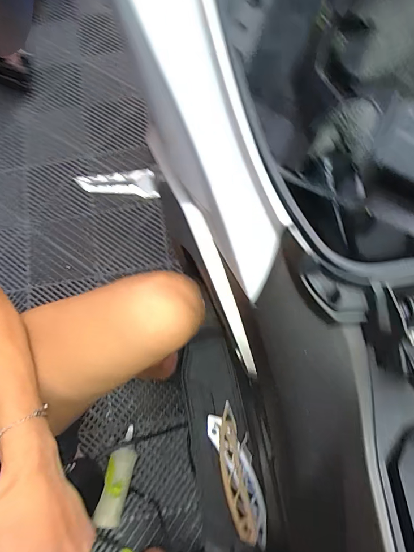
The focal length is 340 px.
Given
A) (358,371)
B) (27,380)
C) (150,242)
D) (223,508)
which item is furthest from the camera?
(150,242)

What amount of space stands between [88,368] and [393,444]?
11.72 inches

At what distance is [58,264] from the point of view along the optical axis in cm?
98.4

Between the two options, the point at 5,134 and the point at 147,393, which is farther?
the point at 5,134

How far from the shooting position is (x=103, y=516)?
0.727 m

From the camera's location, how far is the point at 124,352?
362 mm

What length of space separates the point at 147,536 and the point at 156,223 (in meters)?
0.784

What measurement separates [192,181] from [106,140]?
919mm

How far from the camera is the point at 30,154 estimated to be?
3.651 feet

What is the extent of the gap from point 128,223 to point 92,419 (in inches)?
21.51

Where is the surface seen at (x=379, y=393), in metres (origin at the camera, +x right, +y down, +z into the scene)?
(0.143, 0.097, 0.279)

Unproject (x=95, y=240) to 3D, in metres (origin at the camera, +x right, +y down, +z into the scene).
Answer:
(-0.334, -0.107, 1.010)

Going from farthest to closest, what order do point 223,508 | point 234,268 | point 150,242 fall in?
point 150,242 → point 223,508 → point 234,268

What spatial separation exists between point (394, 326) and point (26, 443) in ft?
1.143

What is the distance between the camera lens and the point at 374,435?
27.4 centimetres

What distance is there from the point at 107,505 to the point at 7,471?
1.716 ft

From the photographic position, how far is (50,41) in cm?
131.7

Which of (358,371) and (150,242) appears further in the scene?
(150,242)

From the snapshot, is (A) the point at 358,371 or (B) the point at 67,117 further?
(B) the point at 67,117

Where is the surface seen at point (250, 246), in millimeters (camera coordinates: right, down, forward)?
(39, -26, 301)

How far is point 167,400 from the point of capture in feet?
2.828

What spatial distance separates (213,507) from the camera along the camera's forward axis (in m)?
0.565

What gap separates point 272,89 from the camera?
36.8cm
